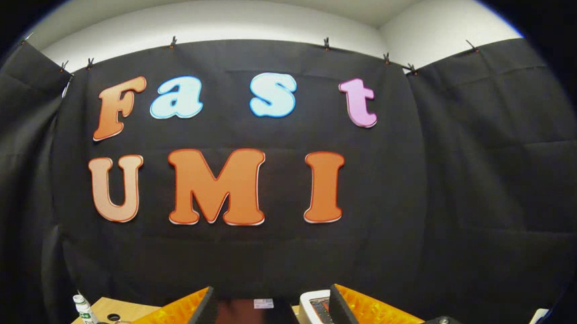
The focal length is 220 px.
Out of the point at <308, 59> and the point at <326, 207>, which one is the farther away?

point at <308, 59>

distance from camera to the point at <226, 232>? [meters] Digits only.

0.706

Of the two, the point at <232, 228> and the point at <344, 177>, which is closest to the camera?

point at <232, 228>

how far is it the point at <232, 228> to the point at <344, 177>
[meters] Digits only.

0.475

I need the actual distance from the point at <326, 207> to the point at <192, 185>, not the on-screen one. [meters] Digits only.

0.496

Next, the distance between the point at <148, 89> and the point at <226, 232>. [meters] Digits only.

0.789

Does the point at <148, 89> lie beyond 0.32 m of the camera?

yep

